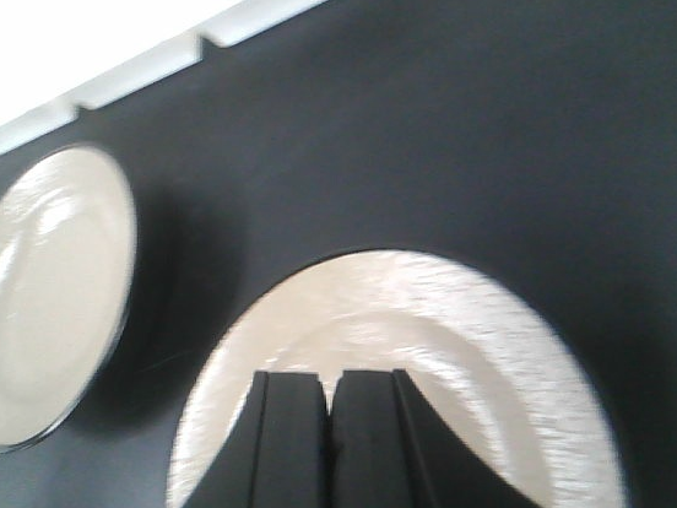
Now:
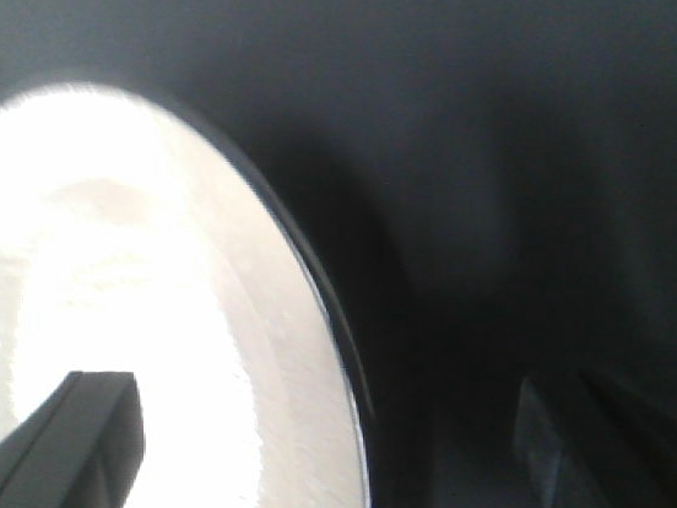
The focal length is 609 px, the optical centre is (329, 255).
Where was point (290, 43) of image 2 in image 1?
[528, 255]
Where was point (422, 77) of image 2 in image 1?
[632, 292]
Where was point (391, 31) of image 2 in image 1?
[609, 260]
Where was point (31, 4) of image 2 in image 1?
[307, 195]
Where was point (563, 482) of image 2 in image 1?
on the gripper
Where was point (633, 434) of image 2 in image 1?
on the gripper
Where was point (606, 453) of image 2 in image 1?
on the gripper
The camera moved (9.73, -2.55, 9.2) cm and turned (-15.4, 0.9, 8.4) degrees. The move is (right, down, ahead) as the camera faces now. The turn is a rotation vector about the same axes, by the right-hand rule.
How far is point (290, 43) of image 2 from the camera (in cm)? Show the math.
Same point in image 1: (528, 255)
Lens distortion: small
Corrected for the turn = (528, 255) rotated by (15.4, -0.9, -8.4) degrees = (511, 58)
Disparity in x = 511 - 290 = 221 px
Pixels from centre = 511 - 329 = 182 px
Depth = (focal length * move right - pixels from centre * move ahead) / disparity = (609 * 9.73 - 182 * 9.2) / 221 = (5925.57 - 1674.4) / 221 = 4251.17 / 221 = 19.2 cm
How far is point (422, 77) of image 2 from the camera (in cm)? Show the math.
Same point in image 1: (632, 292)
Lens distortion: small
Corrected for the turn = (632, 292) rotated by (15.4, -0.9, -8.4) degrees = (619, 82)
Disparity in x = 619 - 422 = 197 px
Pixels from centre = 619 - 329 = 290 px
Depth = (focal length * move right - pixels from centre * move ahead) / disparity = (609 * 9.73 - 290 * 9.2) / 197 = (5925.57 - 2668) / 197 = 3257.57 / 197 = 16.5 cm
